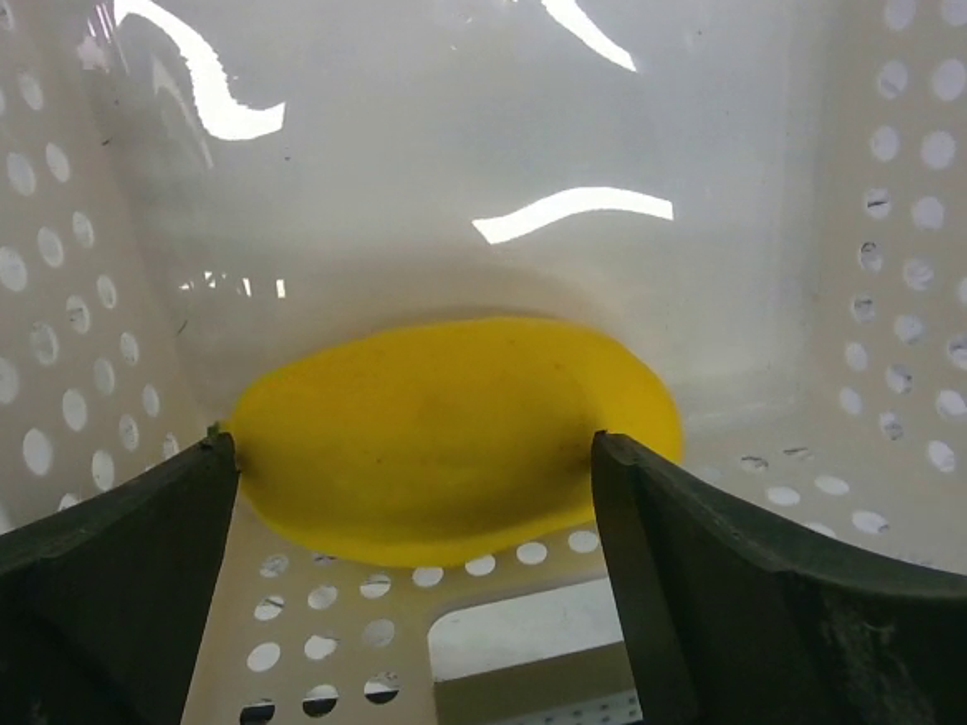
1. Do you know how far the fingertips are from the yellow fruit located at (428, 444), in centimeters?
About 0.3 centimeters.
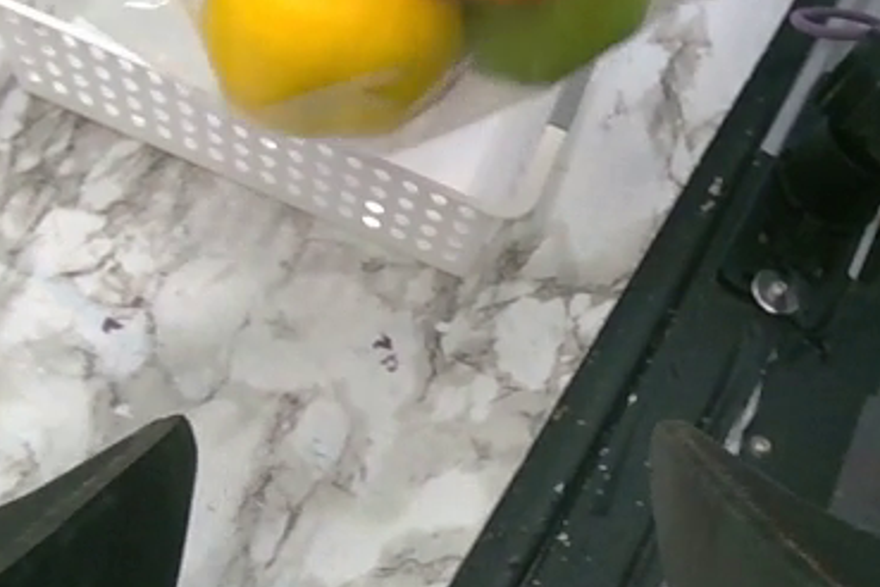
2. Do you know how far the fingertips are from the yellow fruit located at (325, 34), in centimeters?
About 13.9 centimeters.
